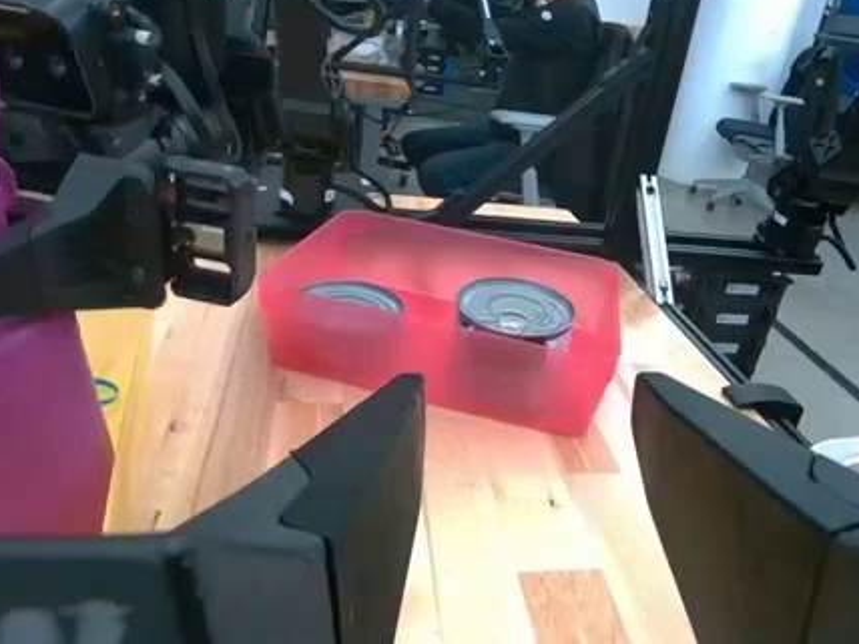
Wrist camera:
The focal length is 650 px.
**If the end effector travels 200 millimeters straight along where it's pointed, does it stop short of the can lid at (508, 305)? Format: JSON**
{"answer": true}

